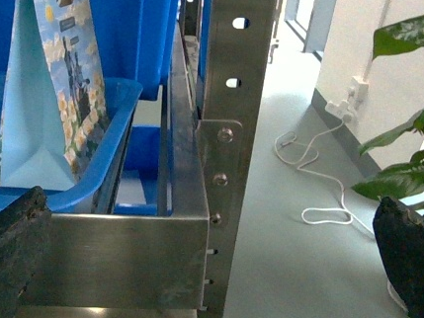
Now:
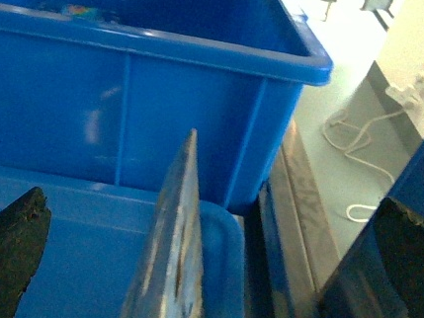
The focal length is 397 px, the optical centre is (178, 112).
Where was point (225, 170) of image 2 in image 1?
[131, 52]
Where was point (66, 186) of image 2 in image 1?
hidden
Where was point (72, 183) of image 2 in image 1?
hidden
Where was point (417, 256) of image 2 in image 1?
on the gripper
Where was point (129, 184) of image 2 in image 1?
hidden
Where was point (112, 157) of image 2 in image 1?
hidden
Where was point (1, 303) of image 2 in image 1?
on the gripper
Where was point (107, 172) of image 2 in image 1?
hidden
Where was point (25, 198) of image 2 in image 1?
on the gripper
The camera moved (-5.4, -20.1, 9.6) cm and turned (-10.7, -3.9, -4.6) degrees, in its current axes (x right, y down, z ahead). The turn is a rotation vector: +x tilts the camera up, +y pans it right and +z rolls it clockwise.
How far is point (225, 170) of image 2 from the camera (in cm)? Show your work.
Same point in image 1: (131, 52)
Lens distortion: small
Without the rotation = (131, 52) rotated by (10.7, 3.9, 4.6) degrees = (165, -29)
Shift in y = -29 - 170 = -199 px
Pixels from centre = -29 - 112 = -141 px
Depth = (focal length * move down - pixels from centre * move ahead) / shift = (397 * (-20.1) - (-141) * 9.6) / (-199) = (-7979.7 - (-1353.6)) / (-199) = -6626.1 / (-199) = 33.3 cm
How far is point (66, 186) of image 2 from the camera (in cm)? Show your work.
Same point in image 1: hidden, so can't triangulate
Depth by eye ~ 34.2 cm
